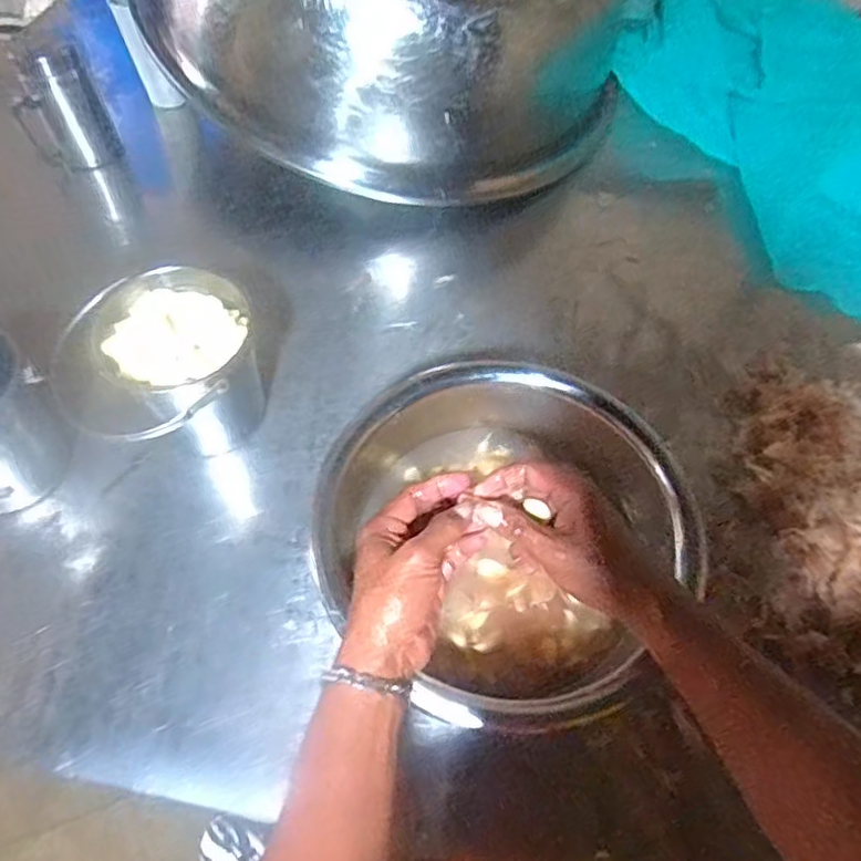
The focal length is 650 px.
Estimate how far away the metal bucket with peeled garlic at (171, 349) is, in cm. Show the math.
Edge pixels: (51, 371), (262, 373)
Actual span ≈ 19.4 cm
Span in pixels = √((262 − 51)² + (373 − 371)²) = 211 px
Distance from the camera = focal length × actual span ÷ span in pixels = 650 × 19.4 ÷ 211 = 59.8 cm
